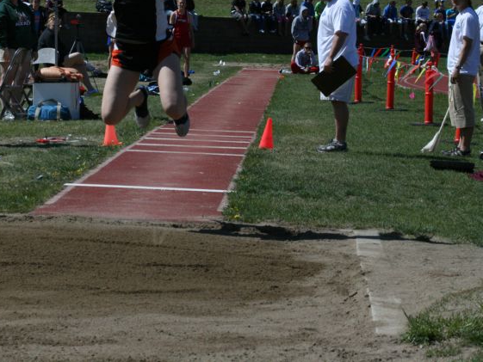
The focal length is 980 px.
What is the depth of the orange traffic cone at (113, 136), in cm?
1221.9
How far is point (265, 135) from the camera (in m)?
12.04
